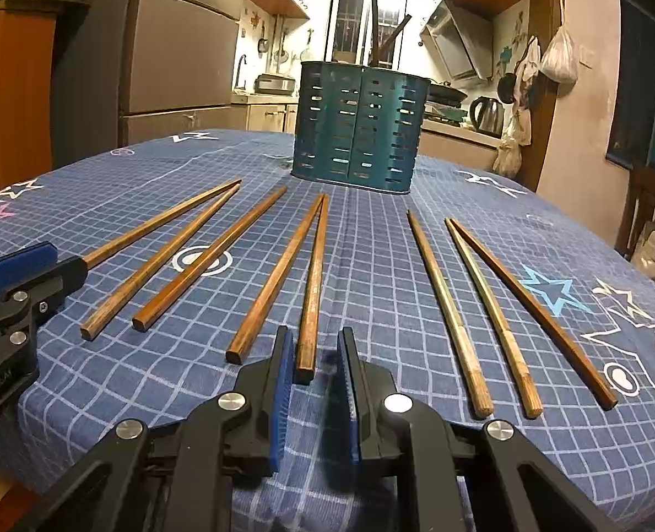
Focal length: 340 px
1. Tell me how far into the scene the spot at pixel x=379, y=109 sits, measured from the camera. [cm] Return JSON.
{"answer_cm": 34.8}
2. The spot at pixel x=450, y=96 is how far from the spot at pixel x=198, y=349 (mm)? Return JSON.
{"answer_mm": 2299}
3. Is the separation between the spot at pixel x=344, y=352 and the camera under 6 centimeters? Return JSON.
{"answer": false}
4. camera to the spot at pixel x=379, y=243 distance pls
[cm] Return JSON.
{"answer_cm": 25.1}
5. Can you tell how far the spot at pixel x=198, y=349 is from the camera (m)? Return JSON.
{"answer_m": 0.128}
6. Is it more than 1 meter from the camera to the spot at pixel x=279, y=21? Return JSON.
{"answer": true}
